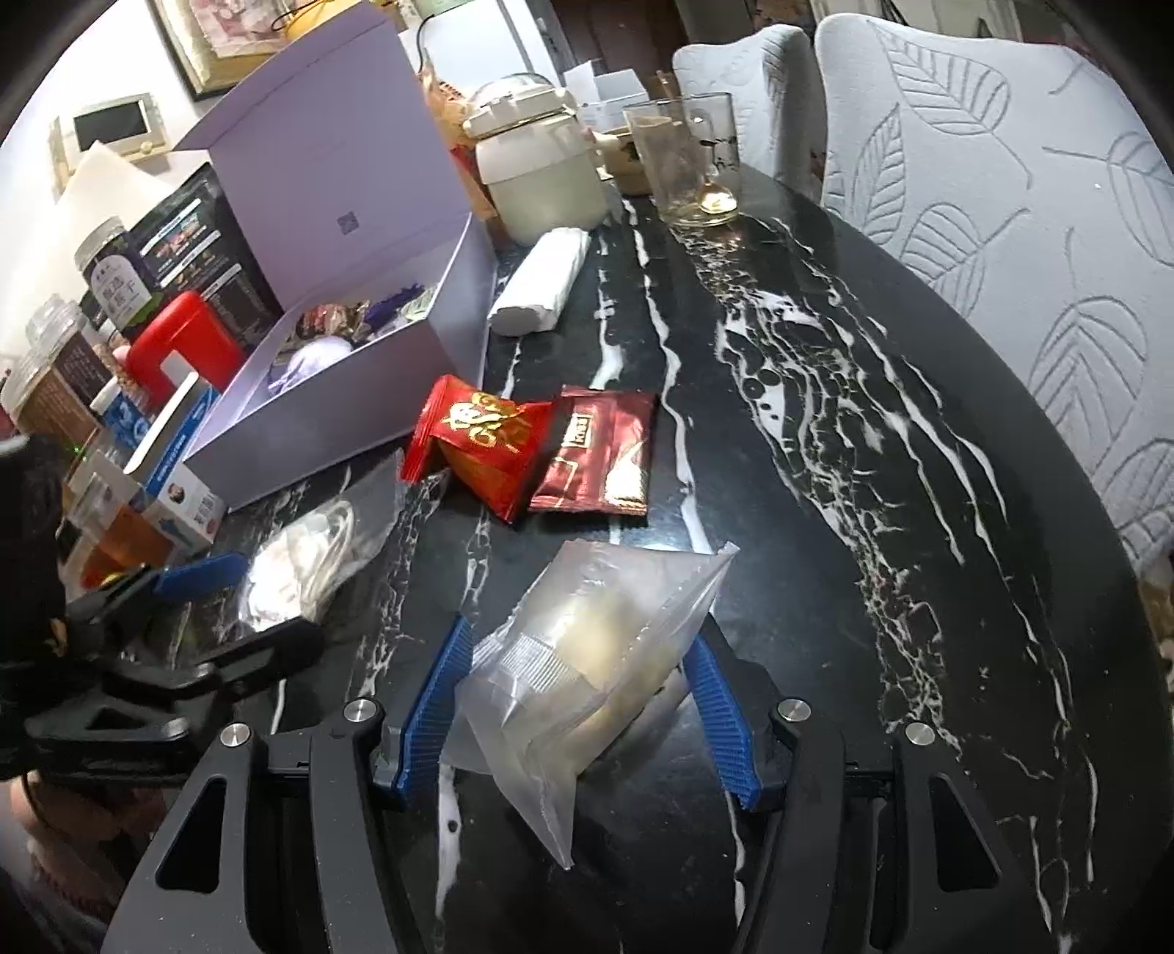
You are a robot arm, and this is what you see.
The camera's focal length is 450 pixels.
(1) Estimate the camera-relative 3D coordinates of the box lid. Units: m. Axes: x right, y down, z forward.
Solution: -0.210, -0.254, 0.313
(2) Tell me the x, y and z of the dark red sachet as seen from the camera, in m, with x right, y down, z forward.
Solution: 0.008, -0.018, 0.169
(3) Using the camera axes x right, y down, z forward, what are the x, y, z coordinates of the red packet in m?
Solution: -0.037, -0.023, 0.168
